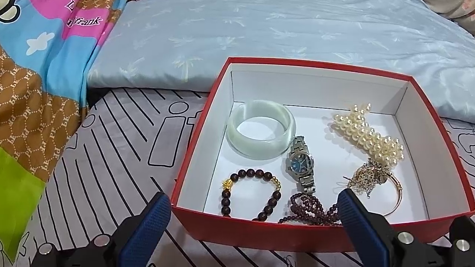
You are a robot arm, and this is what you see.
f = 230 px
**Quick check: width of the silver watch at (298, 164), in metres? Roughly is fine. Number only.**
0.03

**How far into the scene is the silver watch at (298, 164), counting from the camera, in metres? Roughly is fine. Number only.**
0.21

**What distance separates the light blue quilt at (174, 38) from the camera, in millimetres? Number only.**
352

